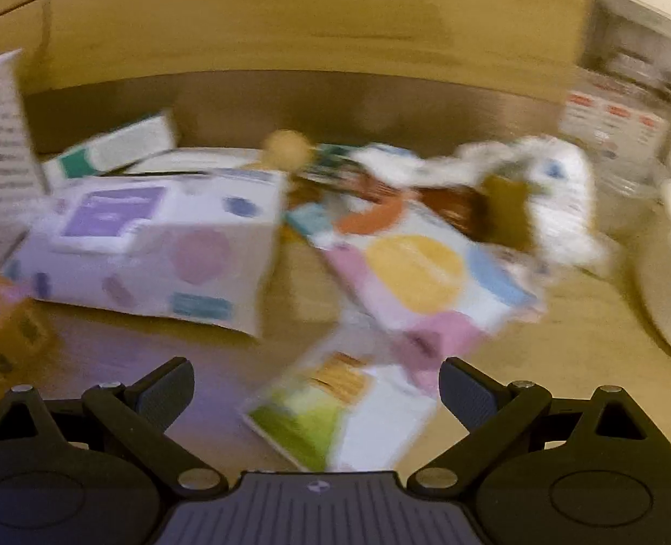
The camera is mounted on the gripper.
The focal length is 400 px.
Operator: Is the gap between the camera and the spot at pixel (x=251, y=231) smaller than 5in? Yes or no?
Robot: no
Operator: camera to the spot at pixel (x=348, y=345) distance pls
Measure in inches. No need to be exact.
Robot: The spot at pixel (x=348, y=345) sits about 9in away.
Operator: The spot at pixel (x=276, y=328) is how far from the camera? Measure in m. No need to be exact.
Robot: It's roughly 0.24m from the lens.
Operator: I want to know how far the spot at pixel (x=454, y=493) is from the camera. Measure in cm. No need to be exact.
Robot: I'd say 5cm.
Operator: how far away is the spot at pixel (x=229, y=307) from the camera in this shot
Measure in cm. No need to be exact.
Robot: About 23cm from the camera.
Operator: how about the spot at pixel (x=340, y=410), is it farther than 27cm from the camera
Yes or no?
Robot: no
